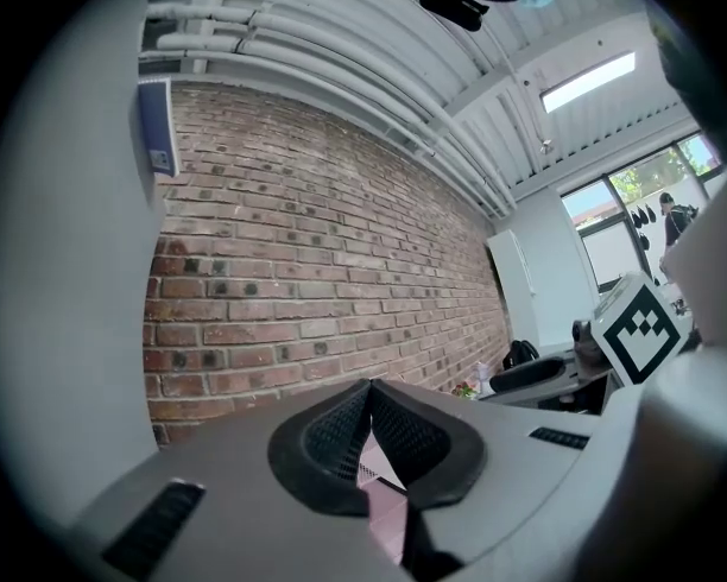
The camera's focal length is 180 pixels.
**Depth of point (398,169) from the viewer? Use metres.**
Maybe 1.103 m.

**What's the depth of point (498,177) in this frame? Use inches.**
Roughly 60.6 in from the viewpoint.

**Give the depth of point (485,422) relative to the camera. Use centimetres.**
Depth: 5.3 cm.

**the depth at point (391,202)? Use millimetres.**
912 mm or so.

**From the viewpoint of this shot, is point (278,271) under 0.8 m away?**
yep

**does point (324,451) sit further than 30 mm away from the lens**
yep

